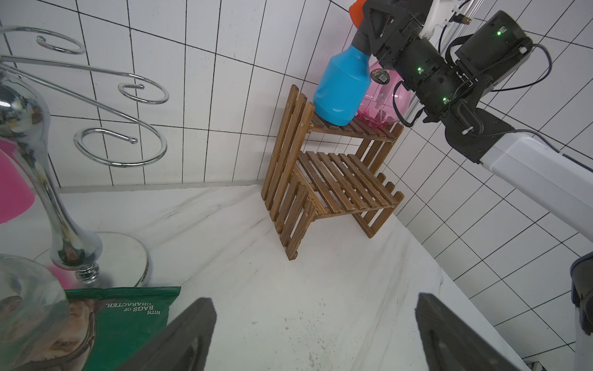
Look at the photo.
Query: Relative to my fingertips, how far to the side is the green snack bag at (128, 318)?
Result: 229 millimeters to the left
Query: Is the shelf rack at (340, 182) further left than the gripper is?
Result: No
Query: sideways offset the blue sprayer at (341, 86) vs gripper
Result: 64 millimeters to the right
